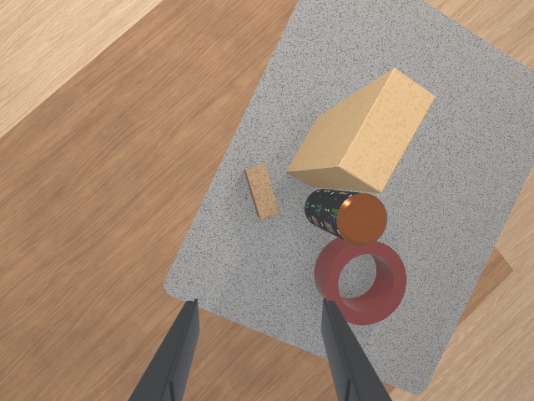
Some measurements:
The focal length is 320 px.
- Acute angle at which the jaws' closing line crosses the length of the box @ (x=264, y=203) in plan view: 73 deg
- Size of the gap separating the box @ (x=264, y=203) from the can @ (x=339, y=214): 0.039m
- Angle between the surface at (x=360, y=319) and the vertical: 90 deg
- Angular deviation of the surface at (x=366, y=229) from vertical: 90 deg
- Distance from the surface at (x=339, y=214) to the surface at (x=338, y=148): 0.076m
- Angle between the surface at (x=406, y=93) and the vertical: 90 deg
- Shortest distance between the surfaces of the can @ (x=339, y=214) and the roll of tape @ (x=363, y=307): 0.021m
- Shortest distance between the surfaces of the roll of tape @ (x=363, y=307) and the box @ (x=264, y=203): 0.086m
